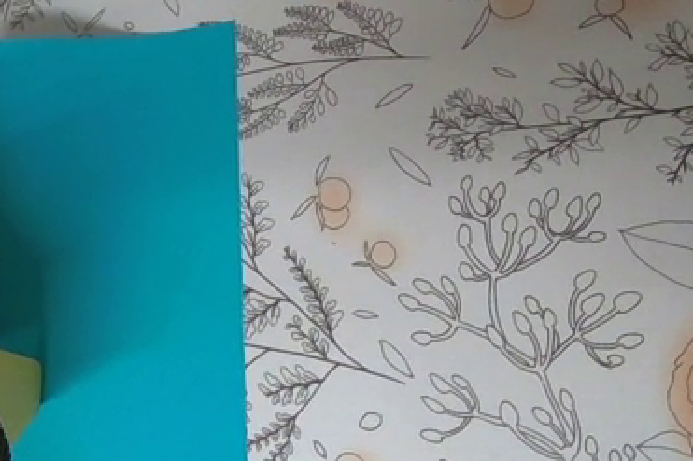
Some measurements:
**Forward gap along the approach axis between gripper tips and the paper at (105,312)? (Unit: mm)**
105 millimetres

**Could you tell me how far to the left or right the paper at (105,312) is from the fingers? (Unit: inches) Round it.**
left by 3 inches

